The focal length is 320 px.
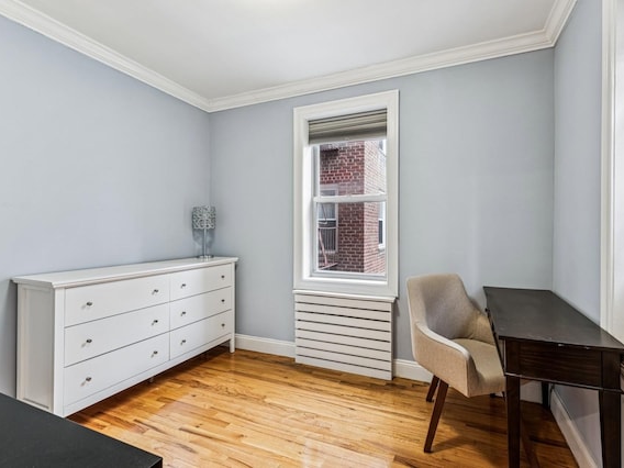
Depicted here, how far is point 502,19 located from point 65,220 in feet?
10.5

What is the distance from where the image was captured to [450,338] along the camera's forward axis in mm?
2184

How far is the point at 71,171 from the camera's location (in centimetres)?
232

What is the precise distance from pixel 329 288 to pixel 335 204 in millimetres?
797

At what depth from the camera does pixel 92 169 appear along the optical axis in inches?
96.4

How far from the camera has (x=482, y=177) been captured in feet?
7.71

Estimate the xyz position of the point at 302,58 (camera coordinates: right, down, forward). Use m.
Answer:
(-0.07, -1.39, 2.56)

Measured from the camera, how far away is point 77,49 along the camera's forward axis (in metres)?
2.34

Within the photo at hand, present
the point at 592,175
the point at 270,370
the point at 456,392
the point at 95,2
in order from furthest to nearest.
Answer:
the point at 270,370 → the point at 456,392 → the point at 95,2 → the point at 592,175

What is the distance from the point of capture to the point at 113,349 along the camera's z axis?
216cm

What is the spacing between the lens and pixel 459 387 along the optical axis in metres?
1.57

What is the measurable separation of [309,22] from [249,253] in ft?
6.74

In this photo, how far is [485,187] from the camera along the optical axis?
7.69 ft

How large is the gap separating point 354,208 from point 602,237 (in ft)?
6.14

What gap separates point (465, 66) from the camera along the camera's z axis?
2399 mm

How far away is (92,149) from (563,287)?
132 inches

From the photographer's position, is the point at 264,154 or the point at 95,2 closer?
the point at 95,2

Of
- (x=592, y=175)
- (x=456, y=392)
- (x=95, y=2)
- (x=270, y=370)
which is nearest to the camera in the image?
(x=592, y=175)

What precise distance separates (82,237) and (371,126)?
2.41m

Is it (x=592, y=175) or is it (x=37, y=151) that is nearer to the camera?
(x=592, y=175)

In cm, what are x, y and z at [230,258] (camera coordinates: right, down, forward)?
(-79, 24, 316)

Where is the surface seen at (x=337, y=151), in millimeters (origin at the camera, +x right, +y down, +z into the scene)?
(252, -797, 3085)

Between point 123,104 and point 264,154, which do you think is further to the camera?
point 264,154
